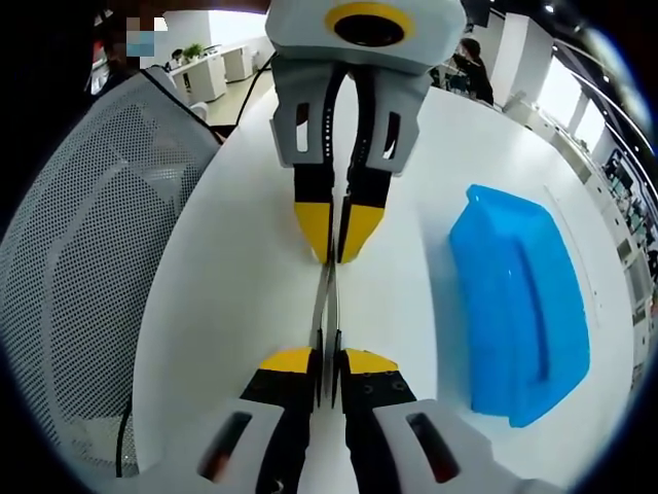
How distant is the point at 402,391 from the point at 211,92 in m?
3.593

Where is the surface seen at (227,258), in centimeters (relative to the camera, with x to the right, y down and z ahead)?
(-7.9, 0.5, 15.3)

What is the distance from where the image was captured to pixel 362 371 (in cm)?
8.2

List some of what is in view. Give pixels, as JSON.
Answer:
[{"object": "container", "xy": [519, 303]}]

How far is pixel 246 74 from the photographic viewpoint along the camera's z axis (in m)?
2.719

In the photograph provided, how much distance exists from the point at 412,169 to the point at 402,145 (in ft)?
0.433

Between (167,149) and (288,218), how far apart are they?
0.167 m

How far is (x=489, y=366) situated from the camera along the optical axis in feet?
0.312

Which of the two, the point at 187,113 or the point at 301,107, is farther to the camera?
the point at 187,113

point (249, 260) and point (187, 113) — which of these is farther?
point (187, 113)

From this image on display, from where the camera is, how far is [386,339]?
0.420 feet

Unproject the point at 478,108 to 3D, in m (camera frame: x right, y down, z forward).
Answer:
(0.455, -0.442, 0.444)

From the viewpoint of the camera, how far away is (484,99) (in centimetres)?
125.6

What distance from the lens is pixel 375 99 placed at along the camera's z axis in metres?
0.090

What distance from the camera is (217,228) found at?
167mm

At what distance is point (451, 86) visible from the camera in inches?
58.11

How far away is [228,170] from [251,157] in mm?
30

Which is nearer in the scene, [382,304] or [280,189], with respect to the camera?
[382,304]
